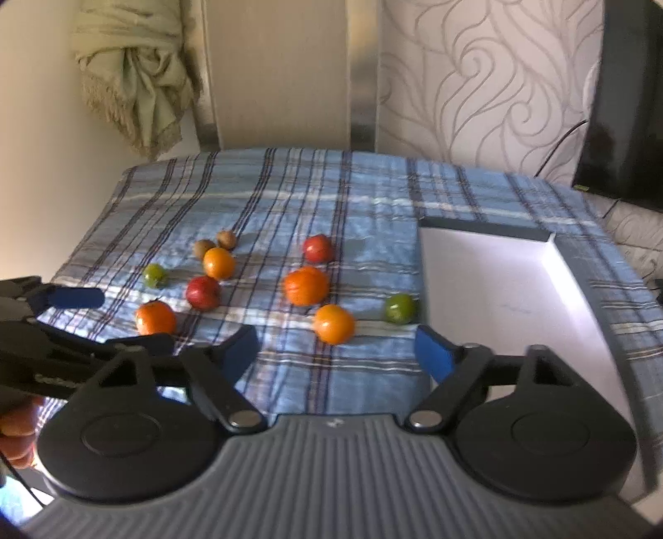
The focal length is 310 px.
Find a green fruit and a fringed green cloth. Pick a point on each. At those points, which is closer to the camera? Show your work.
Green fruit: at (399, 308), depth ≈ 25.0 cm
Fringed green cloth: at (132, 70), depth ≈ 40.2 cm
Depths: 25.0 < 40.2
Answer: green fruit
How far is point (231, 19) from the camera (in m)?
0.44
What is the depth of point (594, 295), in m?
0.22
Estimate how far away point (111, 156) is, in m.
0.50
